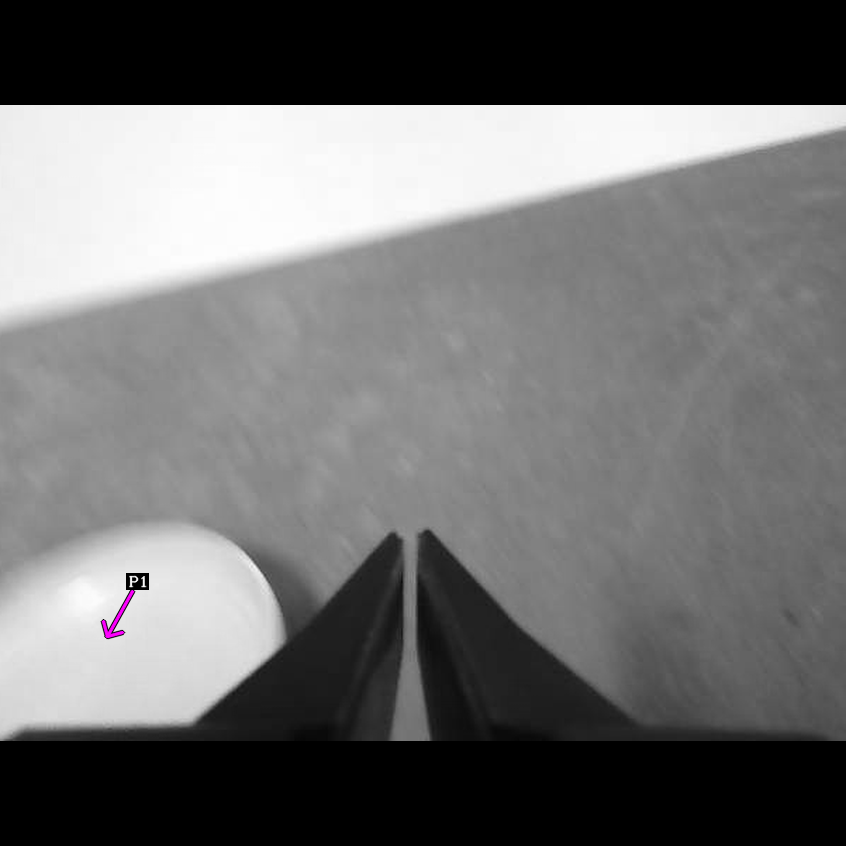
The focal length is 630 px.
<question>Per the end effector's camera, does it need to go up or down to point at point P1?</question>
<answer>Down</answer>
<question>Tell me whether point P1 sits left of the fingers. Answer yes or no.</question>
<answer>Yes</answer>
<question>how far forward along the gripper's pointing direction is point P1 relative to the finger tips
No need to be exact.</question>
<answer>0.15 m</answer>
